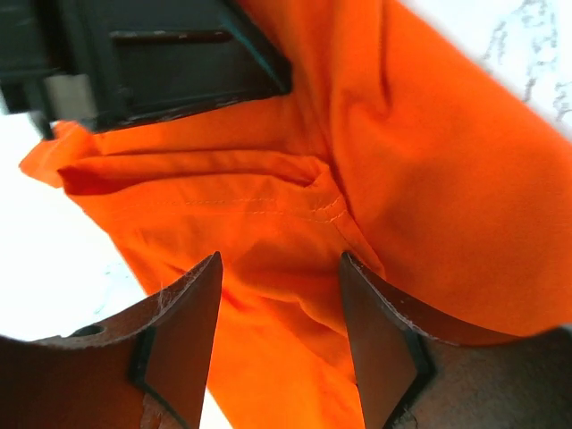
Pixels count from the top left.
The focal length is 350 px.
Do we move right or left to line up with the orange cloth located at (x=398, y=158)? right
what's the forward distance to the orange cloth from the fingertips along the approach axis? 2.0 cm
